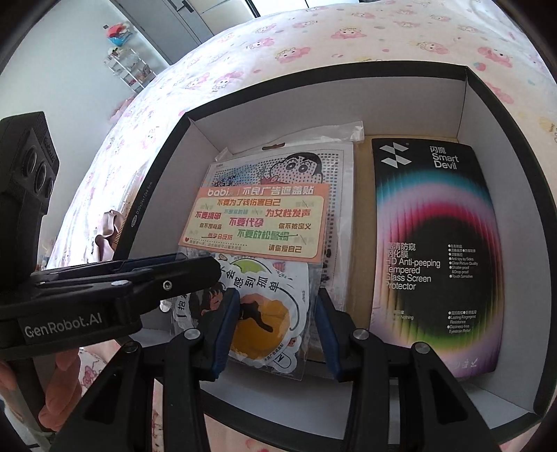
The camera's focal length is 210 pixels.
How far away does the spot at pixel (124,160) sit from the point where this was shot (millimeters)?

454 mm

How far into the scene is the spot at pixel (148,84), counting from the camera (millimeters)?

843 mm

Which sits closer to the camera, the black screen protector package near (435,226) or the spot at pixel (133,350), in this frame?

the spot at pixel (133,350)

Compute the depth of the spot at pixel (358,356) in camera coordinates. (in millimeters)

67 mm

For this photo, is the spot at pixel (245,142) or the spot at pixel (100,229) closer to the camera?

the spot at pixel (245,142)

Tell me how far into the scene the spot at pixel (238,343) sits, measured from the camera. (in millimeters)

114 mm

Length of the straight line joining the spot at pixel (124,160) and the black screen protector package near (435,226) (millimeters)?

654 mm

